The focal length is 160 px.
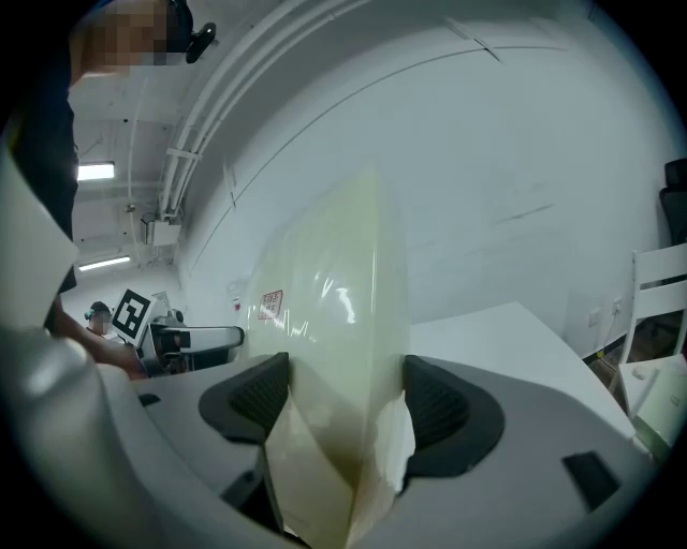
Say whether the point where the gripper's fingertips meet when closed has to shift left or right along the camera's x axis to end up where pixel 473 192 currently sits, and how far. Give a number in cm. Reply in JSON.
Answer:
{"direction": "right", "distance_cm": 63.5}

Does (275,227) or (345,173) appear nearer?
(345,173)

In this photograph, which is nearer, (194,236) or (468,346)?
(468,346)

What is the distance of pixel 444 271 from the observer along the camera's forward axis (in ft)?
2.466

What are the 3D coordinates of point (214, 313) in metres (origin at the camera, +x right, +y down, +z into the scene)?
(-2.280, 0.688, 2.355)

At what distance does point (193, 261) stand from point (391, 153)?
11.810ft

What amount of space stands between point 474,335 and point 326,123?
1.430 m

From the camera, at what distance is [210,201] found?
1.731 metres

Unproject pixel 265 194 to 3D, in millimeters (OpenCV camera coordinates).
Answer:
(-666, -679, 1215)

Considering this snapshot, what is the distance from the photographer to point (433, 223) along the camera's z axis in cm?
73.7

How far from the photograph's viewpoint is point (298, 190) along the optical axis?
105.7cm

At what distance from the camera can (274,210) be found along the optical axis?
1200mm

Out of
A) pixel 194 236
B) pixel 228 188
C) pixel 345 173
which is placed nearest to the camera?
pixel 345 173

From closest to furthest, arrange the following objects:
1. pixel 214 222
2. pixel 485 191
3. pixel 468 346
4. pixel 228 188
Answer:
pixel 468 346 < pixel 485 191 < pixel 228 188 < pixel 214 222

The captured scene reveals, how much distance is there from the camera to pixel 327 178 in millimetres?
941

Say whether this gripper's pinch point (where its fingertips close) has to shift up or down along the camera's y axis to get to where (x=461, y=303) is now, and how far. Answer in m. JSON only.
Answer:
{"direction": "down", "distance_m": 0.102}

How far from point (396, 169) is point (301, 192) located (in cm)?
65.5

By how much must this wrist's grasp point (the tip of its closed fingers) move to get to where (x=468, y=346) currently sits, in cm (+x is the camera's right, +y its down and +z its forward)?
(46.3, 21.3, 37.4)

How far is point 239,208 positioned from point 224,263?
2.525ft

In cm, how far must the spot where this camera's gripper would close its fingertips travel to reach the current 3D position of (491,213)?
93.1

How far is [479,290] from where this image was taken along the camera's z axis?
681 millimetres

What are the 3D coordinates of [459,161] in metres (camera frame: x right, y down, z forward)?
(0.573, -0.562, 0.604)

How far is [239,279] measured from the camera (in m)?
1.328

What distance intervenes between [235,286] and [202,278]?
1858 millimetres

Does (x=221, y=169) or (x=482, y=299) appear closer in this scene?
(x=482, y=299)

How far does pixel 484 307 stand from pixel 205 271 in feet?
11.036

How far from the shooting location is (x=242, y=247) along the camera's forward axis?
150.9 cm
